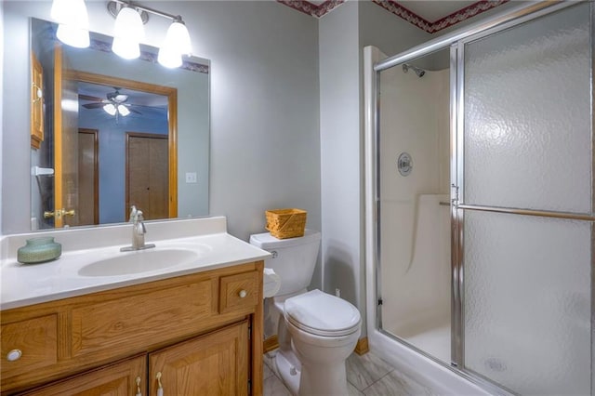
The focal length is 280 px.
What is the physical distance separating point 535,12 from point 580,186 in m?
0.74

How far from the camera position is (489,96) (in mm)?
1438

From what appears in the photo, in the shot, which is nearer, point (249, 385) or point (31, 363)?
point (31, 363)

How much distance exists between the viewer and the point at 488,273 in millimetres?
1494

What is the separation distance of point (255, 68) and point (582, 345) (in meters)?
2.13

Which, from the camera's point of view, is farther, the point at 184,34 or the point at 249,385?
the point at 184,34

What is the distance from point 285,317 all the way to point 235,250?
19.3 inches

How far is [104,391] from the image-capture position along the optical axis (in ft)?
2.85

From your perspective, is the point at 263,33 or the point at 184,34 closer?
the point at 184,34

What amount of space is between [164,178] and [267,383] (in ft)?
4.09

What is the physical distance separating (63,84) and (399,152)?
1.90 meters

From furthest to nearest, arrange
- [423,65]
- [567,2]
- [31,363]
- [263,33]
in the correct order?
[423,65]
[263,33]
[567,2]
[31,363]

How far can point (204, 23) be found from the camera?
1554mm

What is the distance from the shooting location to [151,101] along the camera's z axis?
142 cm

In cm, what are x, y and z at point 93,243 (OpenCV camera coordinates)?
(-91, 20, 126)

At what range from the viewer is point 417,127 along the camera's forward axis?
6.98 feet

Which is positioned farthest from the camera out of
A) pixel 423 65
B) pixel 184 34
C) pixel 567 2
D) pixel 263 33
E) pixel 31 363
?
pixel 423 65

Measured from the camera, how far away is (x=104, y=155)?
1.31 m

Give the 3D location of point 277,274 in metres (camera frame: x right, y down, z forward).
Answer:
(-0.11, 0.41, 1.51)

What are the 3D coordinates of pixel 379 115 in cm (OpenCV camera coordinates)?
(52, -52, 180)

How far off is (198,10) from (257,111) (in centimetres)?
60

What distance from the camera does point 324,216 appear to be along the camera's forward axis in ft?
6.70

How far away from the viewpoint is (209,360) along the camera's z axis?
3.45ft
